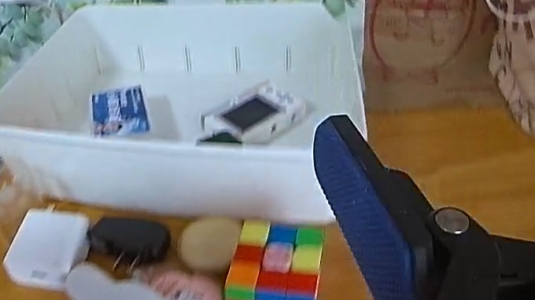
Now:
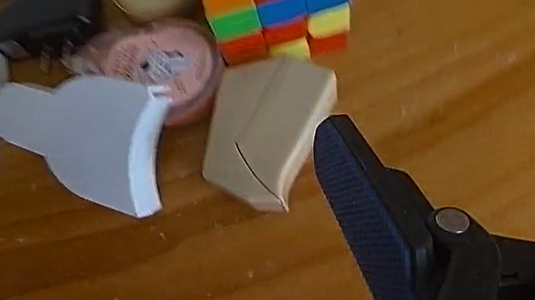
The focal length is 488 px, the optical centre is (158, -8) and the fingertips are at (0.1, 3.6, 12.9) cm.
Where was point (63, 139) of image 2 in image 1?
out of view
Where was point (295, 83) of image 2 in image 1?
out of view
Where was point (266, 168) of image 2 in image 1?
out of view
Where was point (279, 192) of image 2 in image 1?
out of view
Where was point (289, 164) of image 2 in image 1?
out of view
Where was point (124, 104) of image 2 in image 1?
out of view
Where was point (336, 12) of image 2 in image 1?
out of view
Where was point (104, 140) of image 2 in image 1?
out of view
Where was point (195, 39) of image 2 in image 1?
[214, 292]
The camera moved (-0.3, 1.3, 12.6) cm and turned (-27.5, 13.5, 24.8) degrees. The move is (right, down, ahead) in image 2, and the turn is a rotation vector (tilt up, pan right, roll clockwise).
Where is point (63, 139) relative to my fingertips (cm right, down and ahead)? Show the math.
In image 1: out of view, so can't triangulate
Depth by eye ~ 19.6 cm
Right of the camera ~ -4.0 cm
Down from the camera ~ 6.2 cm
Offset = (right, down, depth) - fingertips = (-4.0, 6.2, 19.6) - (0.1, 3.6, 12.9) = (-4.1, 2.6, 6.7) cm
If I closed now, would that point be between the fingertips? no
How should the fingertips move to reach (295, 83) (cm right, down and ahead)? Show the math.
In image 1: out of view, so can't triangulate
Depth by eye ~ 18.0 cm
Right of the camera ~ 5.3 cm
Down from the camera ~ 3.5 cm
Offset = (right, down, depth) - fingertips = (5.3, 3.5, 18.0) - (0.1, 3.6, 12.9) = (5.2, -0.1, 5.1) cm
If I closed now, would that point be between the fingertips? no
